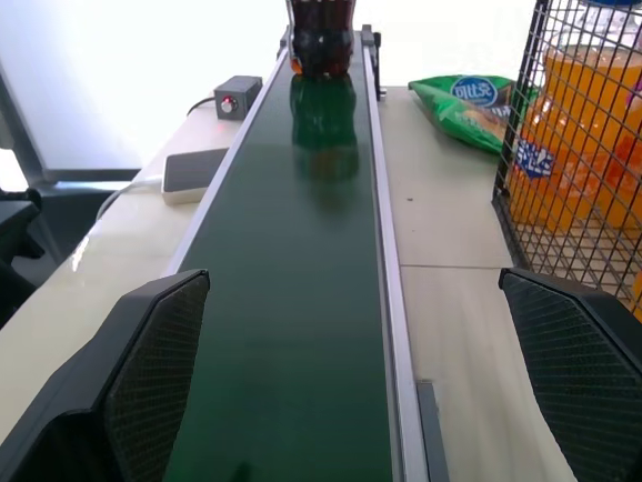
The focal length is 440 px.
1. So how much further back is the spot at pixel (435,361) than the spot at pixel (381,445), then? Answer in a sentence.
The spot at pixel (435,361) is 11.3cm farther back.
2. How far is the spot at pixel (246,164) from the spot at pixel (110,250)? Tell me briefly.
Roughly 13.6cm.
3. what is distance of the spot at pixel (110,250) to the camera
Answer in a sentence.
The camera is 31.9cm from the spot at pixel (110,250).
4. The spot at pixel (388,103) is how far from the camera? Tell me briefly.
54.7cm from the camera.
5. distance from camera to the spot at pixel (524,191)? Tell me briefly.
Looks like 31.4cm.
